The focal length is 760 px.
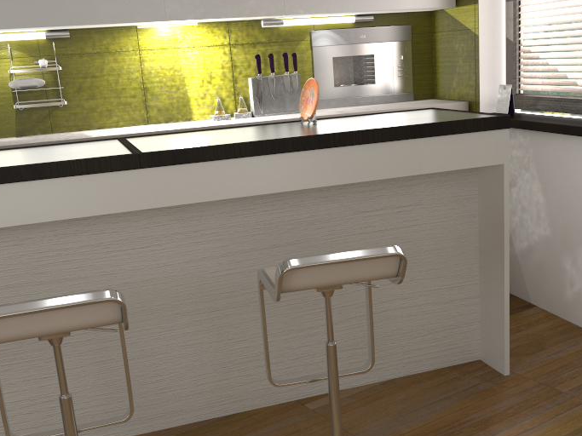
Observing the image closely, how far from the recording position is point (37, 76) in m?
4.18

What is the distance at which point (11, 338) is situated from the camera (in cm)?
203

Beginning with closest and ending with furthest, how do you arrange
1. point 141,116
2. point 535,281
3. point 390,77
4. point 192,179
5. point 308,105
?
point 192,179 < point 308,105 < point 535,281 < point 141,116 < point 390,77

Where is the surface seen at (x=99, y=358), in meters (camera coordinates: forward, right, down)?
(2.91, -0.73, 0.54)

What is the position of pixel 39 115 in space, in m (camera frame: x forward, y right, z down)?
(4.21, -1.37, -0.56)

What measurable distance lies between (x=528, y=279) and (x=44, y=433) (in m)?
2.72

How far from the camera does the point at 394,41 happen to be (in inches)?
187

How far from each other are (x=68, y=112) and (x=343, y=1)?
165cm

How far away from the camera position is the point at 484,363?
134 inches

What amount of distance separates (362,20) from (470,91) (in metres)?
0.79

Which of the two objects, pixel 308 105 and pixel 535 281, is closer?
pixel 308 105

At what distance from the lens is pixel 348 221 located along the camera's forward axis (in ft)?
10.2

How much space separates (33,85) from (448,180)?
89.2 inches

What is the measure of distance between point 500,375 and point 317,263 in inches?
58.3

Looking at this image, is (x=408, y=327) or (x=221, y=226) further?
(x=408, y=327)

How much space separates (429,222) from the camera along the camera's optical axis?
3236mm

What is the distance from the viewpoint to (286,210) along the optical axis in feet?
9.94

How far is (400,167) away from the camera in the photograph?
2.92 metres

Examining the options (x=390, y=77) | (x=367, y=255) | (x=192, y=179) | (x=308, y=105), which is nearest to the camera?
(x=367, y=255)

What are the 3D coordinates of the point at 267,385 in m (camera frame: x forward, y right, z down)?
(3.14, -0.10, 0.70)

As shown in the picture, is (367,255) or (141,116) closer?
(367,255)

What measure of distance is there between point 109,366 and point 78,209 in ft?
2.27

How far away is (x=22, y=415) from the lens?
286 cm
